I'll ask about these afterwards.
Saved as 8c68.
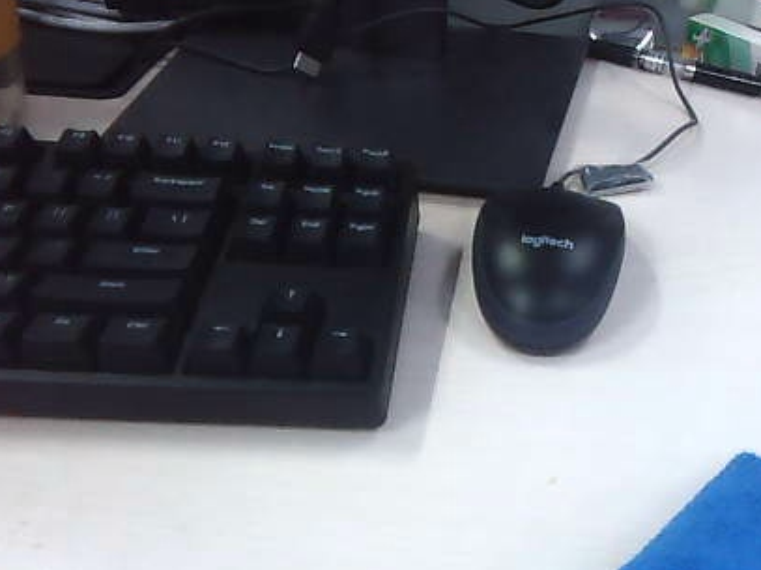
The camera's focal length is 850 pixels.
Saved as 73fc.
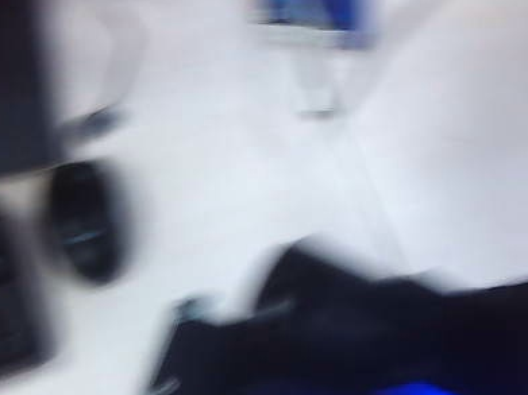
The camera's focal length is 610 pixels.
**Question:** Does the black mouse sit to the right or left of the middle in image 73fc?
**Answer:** left

